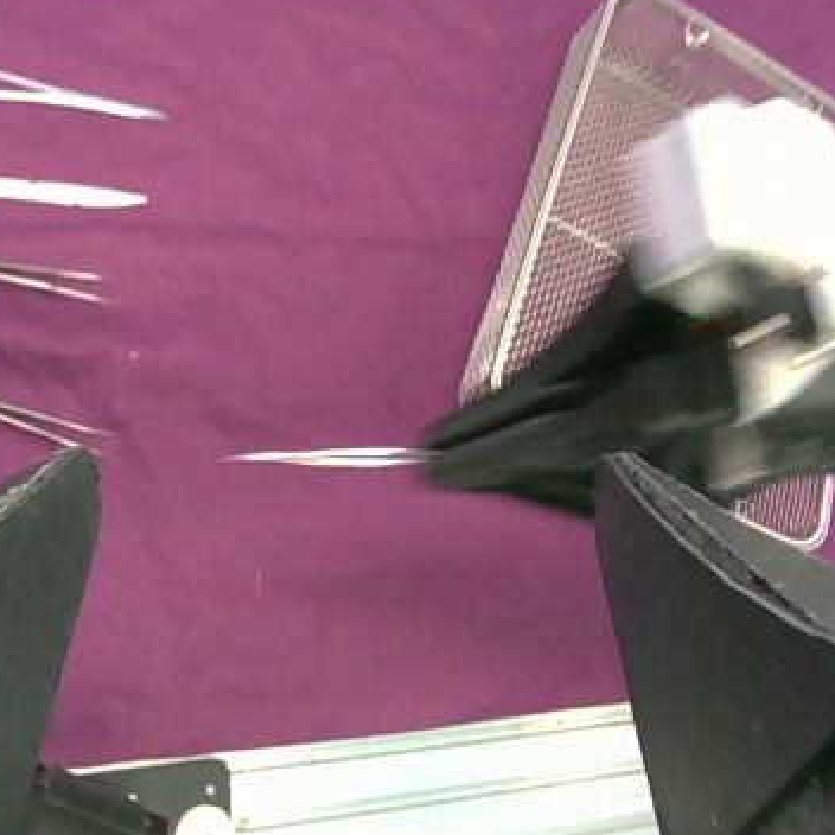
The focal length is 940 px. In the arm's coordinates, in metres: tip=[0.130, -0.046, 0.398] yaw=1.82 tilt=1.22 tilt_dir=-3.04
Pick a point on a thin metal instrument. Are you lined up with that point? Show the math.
Thin metal instrument: at (24, 421)
Where the gripper would land, going straight down: (118, 594)
Error right in the image ~ -0.057 m
Error up in the image ~ 0.088 m
Image right, in the arm's axes = (cos(yaw), sin(yaw)) = (cos(1.82), sin(1.82)) = (-0.247, 0.969)
Image up, in the arm's axes = (-sin(yaw), cos(yaw)) = (-0.969, -0.247)
Move = error right * image right + error up * image up = -0.057 * (-0.247, 0.969) + 0.088 * (-0.969, -0.247) = (-0.071, -0.077) m
Target = tip + move = (0.130, -0.046) + (-0.071, -0.077) = (0.059, -0.123) m
Distance to move = sqrt((-0.071)**2 + (-0.077)**2) = 0.105 m
Lined up (within 0.02 m)? 0.105 >= 0.02, so no
